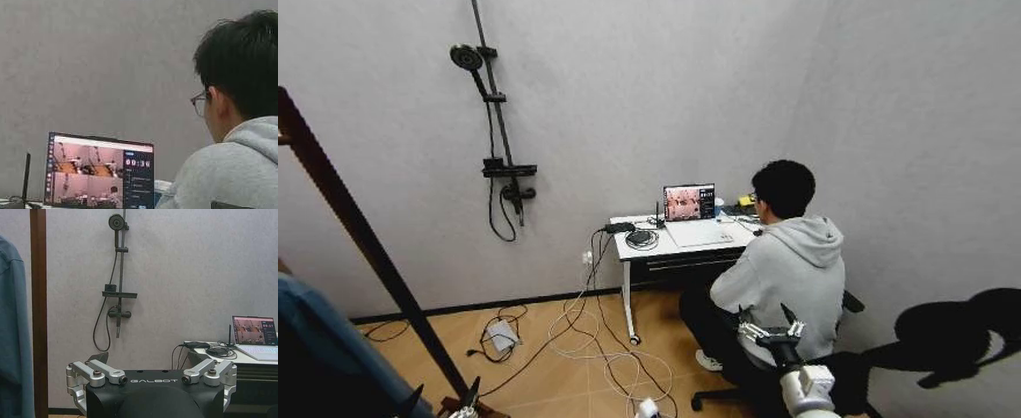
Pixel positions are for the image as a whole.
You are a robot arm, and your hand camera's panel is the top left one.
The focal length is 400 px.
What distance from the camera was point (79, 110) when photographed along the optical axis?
1372mm

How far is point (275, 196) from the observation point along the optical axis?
0.46 m

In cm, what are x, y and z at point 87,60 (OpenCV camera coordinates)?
(-18.1, -15.3, 138.0)

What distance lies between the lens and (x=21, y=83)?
4.300 ft

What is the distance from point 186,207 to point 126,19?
1039mm

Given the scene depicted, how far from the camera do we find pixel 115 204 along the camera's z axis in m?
1.18

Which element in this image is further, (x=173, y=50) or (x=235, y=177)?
(x=173, y=50)

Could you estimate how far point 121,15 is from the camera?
141.6 centimetres

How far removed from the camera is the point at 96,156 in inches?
47.43

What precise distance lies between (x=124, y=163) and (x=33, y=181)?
333mm

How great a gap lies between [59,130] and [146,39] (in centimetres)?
45.2

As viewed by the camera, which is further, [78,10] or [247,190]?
[78,10]

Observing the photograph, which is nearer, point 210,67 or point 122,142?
point 210,67

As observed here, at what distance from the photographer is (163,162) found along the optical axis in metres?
1.47

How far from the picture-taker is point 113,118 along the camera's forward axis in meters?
1.41

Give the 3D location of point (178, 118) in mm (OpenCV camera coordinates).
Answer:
(140, 51, 1486)

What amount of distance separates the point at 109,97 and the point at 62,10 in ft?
1.11
